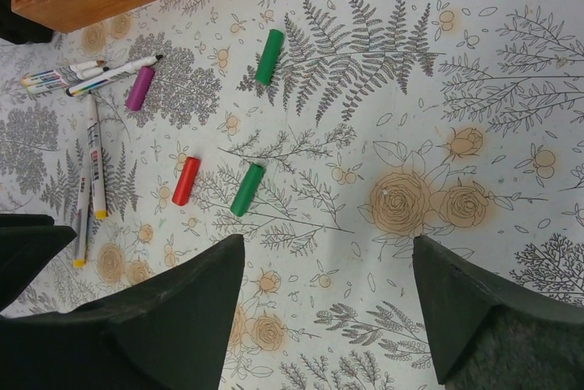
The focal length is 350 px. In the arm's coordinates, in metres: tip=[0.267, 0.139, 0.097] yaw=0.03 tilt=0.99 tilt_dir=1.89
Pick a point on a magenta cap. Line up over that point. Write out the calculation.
Magenta cap: pixel (139, 89)
Going straight down, the gripper lands at: (386, 231)
Offset right in the picture: about -0.232 m
Offset up in the picture: about 0.129 m
Picture right, in the arm's axes = (cos(yaw), sin(yaw)) = (cos(0.03), sin(0.03)) = (1.000, 0.030)
Picture up, in the arm's axes = (-sin(yaw), cos(yaw)) = (-0.030, 1.000)
Move = offset right * picture right + offset up * picture up = -0.232 * (1.000, 0.030) + 0.129 * (-0.030, 1.000) = (-0.236, 0.122) m
New position = tip + move = (0.267, 0.139) + (-0.236, 0.122) = (0.031, 0.261) m
Length of the move = sqrt((-0.236)^2 + 0.122^2) = 0.266 m
Lined up before moving (within 0.02 m)? 0.266 >= 0.02, so no
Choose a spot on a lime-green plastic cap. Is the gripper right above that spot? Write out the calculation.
Lime-green plastic cap: pixel (275, 38)
Going straight down, the gripper lands at: (386, 231)
Offset right in the picture: about -0.084 m
Offset up in the picture: about 0.147 m
Picture right, in the arm's axes = (cos(yaw), sin(yaw)) = (cos(0.03), sin(0.03)) = (1.000, 0.030)
Picture up, in the arm's axes = (-sin(yaw), cos(yaw)) = (-0.030, 1.000)
Move = offset right * picture right + offset up * picture up = -0.084 * (1.000, 0.030) + 0.147 * (-0.030, 1.000) = (-0.088, 0.144) m
New position = tip + move = (0.267, 0.139) + (-0.088, 0.144) = (0.179, 0.283) m
Length of the move = sqrt((-0.088)^2 + 0.144^2) = 0.169 m
Lined up (within 0.02 m)? 0.169 >= 0.02, so no
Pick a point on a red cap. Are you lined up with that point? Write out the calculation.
Red cap: pixel (179, 198)
Going straight down, the gripper lands at: (386, 231)
Offset right in the picture: about -0.176 m
Offset up in the picture: about 0.025 m
Picture right, in the arm's axes = (cos(yaw), sin(yaw)) = (cos(0.03), sin(0.03)) = (1.000, 0.030)
Picture up, in the arm's axes = (-sin(yaw), cos(yaw)) = (-0.030, 1.000)
Move = offset right * picture right + offset up * picture up = -0.176 * (1.000, 0.030) + 0.025 * (-0.030, 1.000) = (-0.177, 0.020) m
New position = tip + move = (0.267, 0.139) + (-0.177, 0.020) = (0.090, 0.159) m
Length of the move = sqrt((-0.177)^2 + 0.020^2) = 0.178 m
Lined up (within 0.02 m)? 0.178 >= 0.02, so no
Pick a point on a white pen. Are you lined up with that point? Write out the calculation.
White pen: pixel (91, 118)
Going straight down, the gripper lands at: (386, 231)
Offset right in the picture: about -0.311 m
Offset up in the picture: about 0.112 m
Picture right, in the arm's axes = (cos(yaw), sin(yaw)) = (cos(0.03), sin(0.03)) = (1.000, 0.030)
Picture up, in the arm's axes = (-sin(yaw), cos(yaw)) = (-0.030, 1.000)
Move = offset right * picture right + offset up * picture up = -0.311 * (1.000, 0.030) + 0.112 * (-0.030, 1.000) = (-0.314, 0.103) m
New position = tip + move = (0.267, 0.139) + (-0.314, 0.103) = (-0.047, 0.242) m
Length of the move = sqrt((-0.314)^2 + 0.103^2) = 0.330 m
Lined up (within 0.02 m)? 0.330 >= 0.02, so no
